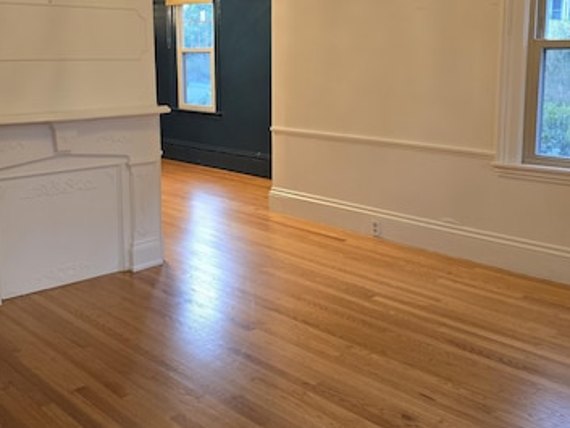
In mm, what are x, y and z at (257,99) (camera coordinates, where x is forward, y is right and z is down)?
(7885, -334, -1384)

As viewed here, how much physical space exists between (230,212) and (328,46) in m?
1.83

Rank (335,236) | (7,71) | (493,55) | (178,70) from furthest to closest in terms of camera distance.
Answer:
(178,70) → (335,236) → (493,55) → (7,71)

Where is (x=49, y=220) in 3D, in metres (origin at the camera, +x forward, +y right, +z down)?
(4.11, -1.49, 0.04)

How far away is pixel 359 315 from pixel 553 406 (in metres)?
1.17

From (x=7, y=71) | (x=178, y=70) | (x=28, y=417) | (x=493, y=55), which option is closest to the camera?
(x=28, y=417)

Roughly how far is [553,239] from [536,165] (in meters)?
0.49

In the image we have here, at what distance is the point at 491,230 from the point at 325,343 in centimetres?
181

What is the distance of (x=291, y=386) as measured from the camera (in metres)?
3.05

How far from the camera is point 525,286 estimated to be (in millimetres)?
4354

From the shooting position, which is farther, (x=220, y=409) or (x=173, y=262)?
(x=173, y=262)

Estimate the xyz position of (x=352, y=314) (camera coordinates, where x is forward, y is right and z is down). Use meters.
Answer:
(3.87, 0.38, 0.56)

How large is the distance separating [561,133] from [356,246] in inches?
65.5

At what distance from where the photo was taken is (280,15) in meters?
5.74

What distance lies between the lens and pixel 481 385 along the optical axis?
122 inches

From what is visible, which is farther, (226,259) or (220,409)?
(226,259)

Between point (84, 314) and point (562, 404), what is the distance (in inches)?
97.3

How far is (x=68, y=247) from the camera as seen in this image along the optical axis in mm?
4248

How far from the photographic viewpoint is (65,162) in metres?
4.09

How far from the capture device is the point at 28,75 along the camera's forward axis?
3843 mm

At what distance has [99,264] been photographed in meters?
4.42

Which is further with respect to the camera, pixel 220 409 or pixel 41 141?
pixel 41 141

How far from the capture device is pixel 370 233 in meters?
5.44
